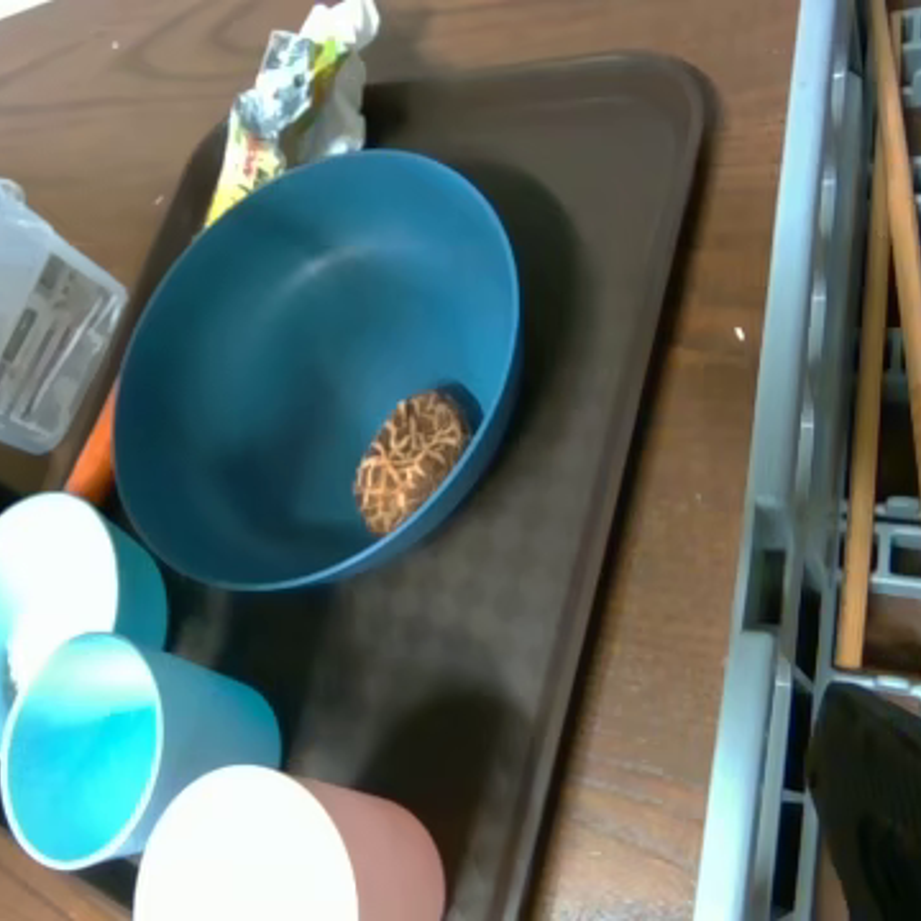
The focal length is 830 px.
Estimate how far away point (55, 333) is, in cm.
45.6
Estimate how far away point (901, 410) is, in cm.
26.4
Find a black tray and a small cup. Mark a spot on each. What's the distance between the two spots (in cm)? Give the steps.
Black tray: at (410, 663), depth ≈ 32.8 cm
Small cup: at (275, 848), depth ≈ 23.5 cm
Offset in the image plane ≈ 5.1 cm
Depth offset = 32.8 - 23.5 = 9.3 cm
Distance = √(offset in the image plane² + depth offset²) = √(5.1² + 9.3²) = 10.6 cm
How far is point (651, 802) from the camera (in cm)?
27.2
